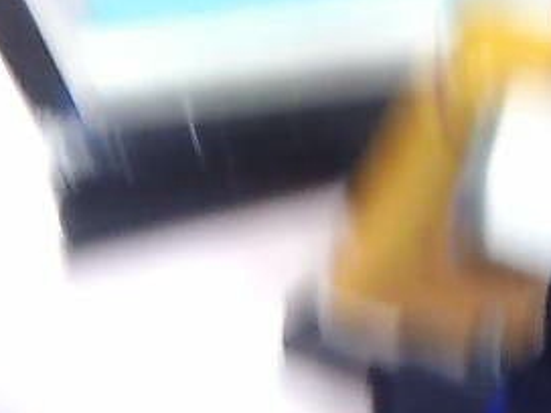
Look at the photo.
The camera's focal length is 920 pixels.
camera depth of the point at <252, 140>	14.9 inches
Euclidean distance the point at <39, 337> to the point at <543, 373>	7.8 inches
Distance (the point at <114, 310>, the point at <252, 140>)	3.5 inches
the point at <114, 310> or the point at <391, 25> farther away	The point at <391, 25>
the point at <11, 167>–the point at <391, 25> distance	6.9 inches
the point at <39, 337> distance to camera	13.3 inches
